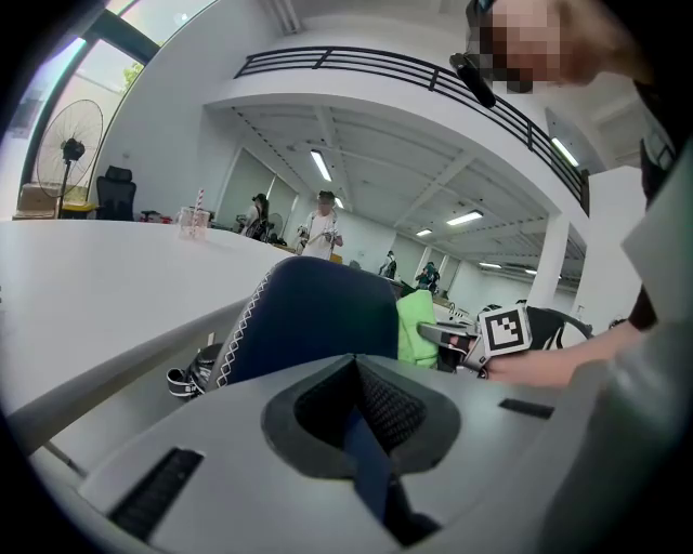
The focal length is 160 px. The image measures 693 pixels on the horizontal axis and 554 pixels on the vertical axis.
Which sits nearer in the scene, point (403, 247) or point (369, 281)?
point (369, 281)

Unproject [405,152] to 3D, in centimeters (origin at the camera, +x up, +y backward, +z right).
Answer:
(192.4, -211.7, 87.0)

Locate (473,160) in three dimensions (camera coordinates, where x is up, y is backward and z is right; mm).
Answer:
(1559, -1621, 1684)

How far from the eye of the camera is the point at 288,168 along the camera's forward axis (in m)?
4.202

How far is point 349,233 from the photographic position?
532.4 centimetres

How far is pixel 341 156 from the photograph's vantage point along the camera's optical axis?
281.4 centimetres

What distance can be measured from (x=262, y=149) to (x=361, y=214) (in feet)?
11.364

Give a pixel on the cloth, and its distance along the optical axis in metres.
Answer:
[414, 331], 0.308 metres

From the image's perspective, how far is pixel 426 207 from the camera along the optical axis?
12.365 ft

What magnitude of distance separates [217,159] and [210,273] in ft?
11.861

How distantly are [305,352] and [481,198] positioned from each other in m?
3.604

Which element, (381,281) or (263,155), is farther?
(263,155)

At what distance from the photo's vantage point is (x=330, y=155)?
9.562 ft

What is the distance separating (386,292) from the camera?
34.8cm

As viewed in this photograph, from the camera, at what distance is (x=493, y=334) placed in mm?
182

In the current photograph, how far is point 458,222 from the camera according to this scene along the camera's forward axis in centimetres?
307.0

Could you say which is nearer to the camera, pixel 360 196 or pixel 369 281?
pixel 369 281

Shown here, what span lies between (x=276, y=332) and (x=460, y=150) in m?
2.685
